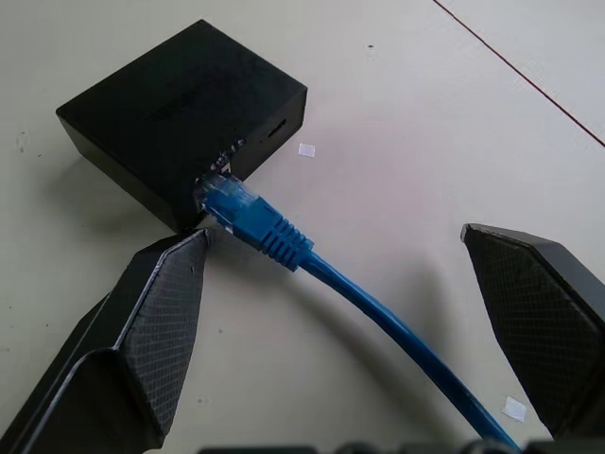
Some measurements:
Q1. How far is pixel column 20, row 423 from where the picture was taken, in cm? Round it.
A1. about 5 centimetres

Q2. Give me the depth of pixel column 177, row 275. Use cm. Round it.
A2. about 8 centimetres

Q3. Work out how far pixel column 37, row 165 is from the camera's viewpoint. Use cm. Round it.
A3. about 11 centimetres

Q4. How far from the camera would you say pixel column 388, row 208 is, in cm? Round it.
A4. about 12 centimetres

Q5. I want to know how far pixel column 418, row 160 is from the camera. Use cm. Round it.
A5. about 13 centimetres

